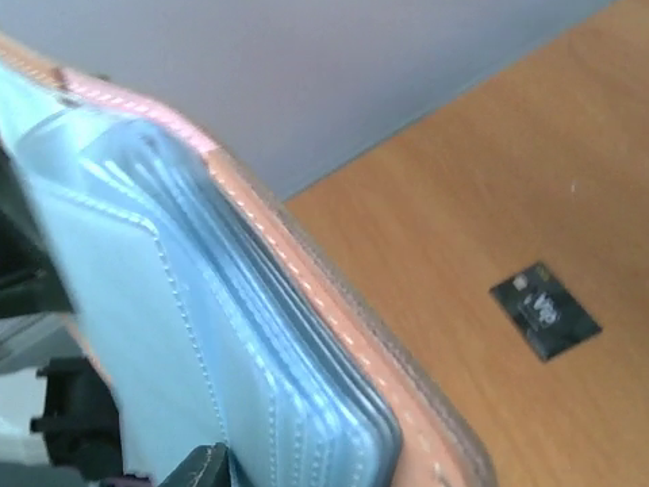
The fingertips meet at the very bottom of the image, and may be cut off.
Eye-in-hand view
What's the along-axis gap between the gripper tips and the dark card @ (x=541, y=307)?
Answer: Roughly 32.6 centimeters.
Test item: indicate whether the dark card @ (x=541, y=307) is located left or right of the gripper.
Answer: From what I can see, right.
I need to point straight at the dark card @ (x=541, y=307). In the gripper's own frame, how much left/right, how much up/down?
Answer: Move 19.9 centimeters to the right and 14.1 centimeters down.
